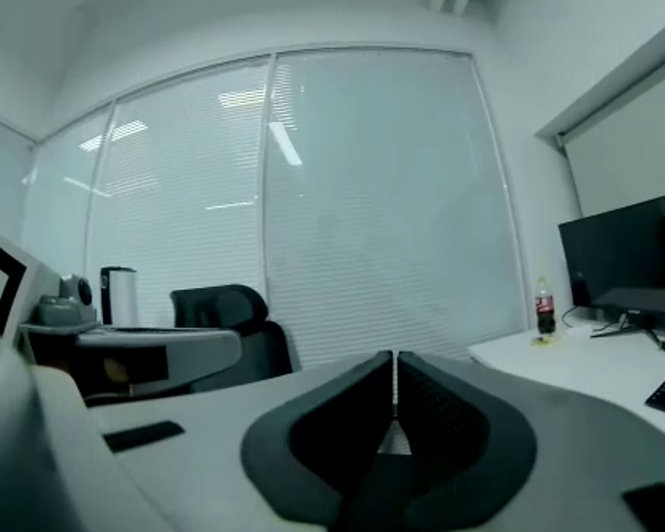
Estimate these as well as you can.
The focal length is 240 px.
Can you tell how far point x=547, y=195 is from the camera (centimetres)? 92.0 centimetres
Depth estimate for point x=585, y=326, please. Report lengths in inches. 26.7 inches
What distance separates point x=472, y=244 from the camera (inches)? 39.0 inches
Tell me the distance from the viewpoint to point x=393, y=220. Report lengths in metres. 1.031 metres
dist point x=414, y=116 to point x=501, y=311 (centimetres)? 108.7 centimetres
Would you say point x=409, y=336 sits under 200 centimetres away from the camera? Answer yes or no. yes
